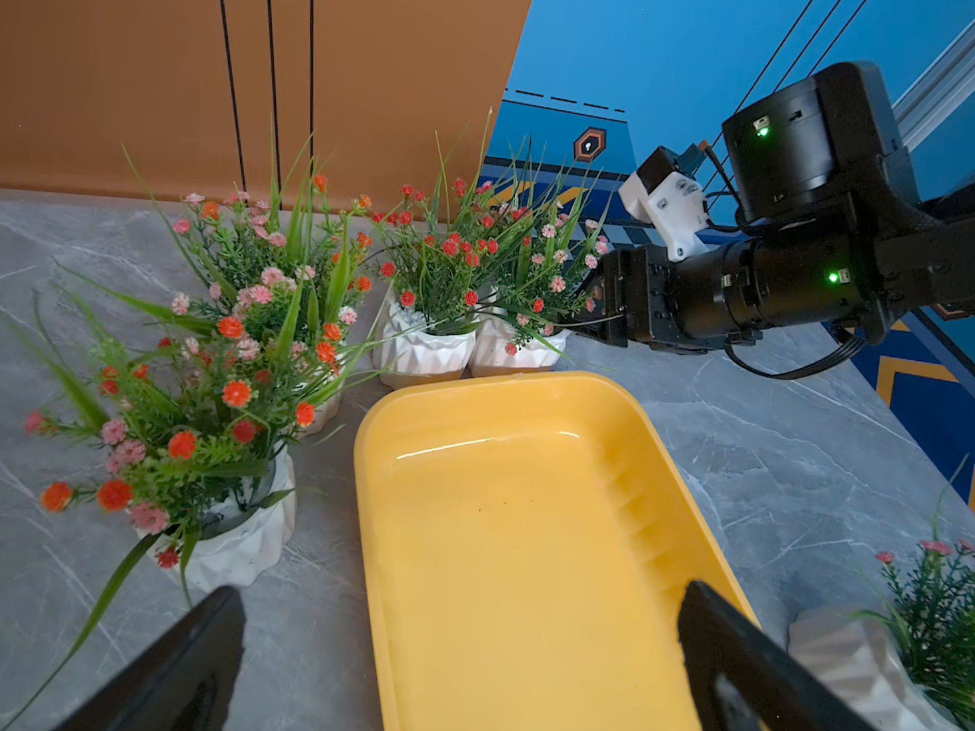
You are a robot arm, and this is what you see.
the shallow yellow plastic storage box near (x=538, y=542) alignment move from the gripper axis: Right: 60 mm, then down: 205 mm.
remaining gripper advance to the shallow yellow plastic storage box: 198 mm.
